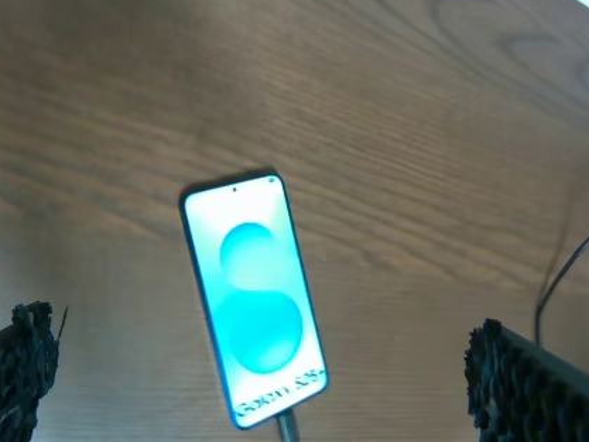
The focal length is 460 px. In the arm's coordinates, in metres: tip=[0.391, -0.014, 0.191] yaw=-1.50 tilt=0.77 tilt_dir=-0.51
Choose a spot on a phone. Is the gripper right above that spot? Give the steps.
Phone: at (235, 208)
Going straight down, the gripper lands at: (100, 292)
Gap right in the picture ≈ 0.080 m
Gap up in the picture ≈ 0.053 m
Picture right, in the arm's axes = (cos(yaw), sin(yaw)) = (cos(-1.50), sin(-1.50)) = (0.071, -0.997)
Picture up, in the arm's axes = (-sin(yaw), cos(yaw)) = (0.997, 0.071)
Move = gap right × picture right + gap up × picture up = 0.080 × (0.071, -0.997) + 0.053 × (0.997, 0.071) = (0.059, -0.076) m
Goal = tip + move = (0.391, -0.014) + (0.059, -0.076) = (0.450, -0.090) m
Distance to move = √(0.059² + (-0.076)²) = 0.096 m
Lined up (within 0.02 m)? 0.096 ≥ 0.02, so no
